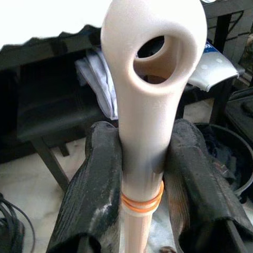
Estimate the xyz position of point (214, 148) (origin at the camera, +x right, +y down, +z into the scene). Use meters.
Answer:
(0.268, 0.068, 0.652)

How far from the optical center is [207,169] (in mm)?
65

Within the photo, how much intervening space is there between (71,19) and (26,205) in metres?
0.756

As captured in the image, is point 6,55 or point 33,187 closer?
point 6,55

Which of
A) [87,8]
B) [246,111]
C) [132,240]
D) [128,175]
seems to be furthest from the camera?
[246,111]

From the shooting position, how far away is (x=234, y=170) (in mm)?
612

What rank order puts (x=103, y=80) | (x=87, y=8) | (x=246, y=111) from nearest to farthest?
(x=87, y=8) → (x=103, y=80) → (x=246, y=111)

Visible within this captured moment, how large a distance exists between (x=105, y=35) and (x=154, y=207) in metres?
0.091

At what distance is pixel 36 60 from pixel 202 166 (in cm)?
49.5

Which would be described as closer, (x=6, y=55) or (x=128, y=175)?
(x=128, y=175)

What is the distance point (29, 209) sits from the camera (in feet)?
2.825

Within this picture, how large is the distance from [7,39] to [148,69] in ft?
1.480

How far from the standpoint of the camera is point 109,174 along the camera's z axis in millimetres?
65

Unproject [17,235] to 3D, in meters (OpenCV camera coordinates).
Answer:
(-0.354, 0.352, 0.690)

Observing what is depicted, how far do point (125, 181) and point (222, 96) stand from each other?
72.0 centimetres

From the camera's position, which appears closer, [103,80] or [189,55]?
[189,55]

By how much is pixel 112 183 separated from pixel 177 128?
0.041m

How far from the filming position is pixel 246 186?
0.560 m

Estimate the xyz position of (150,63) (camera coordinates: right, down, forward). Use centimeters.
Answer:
(0.8, -2.2, 7.4)

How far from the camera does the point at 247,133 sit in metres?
0.746

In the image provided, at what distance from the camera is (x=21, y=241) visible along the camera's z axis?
2.360ft

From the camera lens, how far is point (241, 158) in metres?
0.636

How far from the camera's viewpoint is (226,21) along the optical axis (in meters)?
0.984
